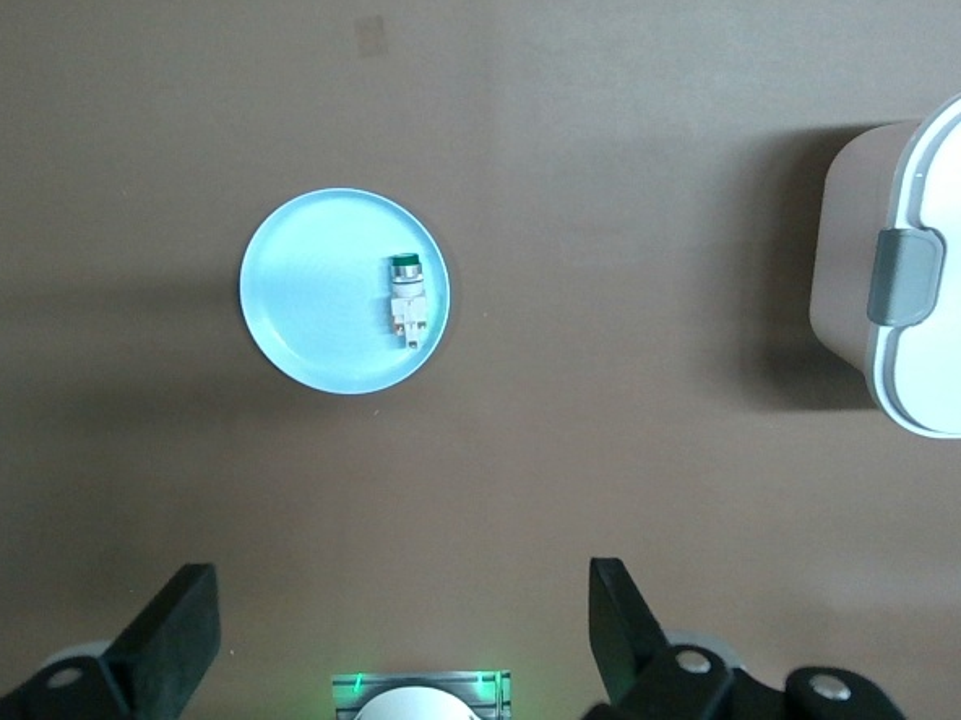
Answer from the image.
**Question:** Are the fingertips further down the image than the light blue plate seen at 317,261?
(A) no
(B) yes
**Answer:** B

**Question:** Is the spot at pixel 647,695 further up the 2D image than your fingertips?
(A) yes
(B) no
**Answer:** B

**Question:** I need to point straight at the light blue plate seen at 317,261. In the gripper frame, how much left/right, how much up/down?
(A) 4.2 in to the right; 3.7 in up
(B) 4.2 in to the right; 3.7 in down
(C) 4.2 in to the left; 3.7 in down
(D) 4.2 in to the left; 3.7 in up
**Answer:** D

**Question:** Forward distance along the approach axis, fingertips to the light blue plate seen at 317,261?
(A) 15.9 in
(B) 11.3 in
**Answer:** A

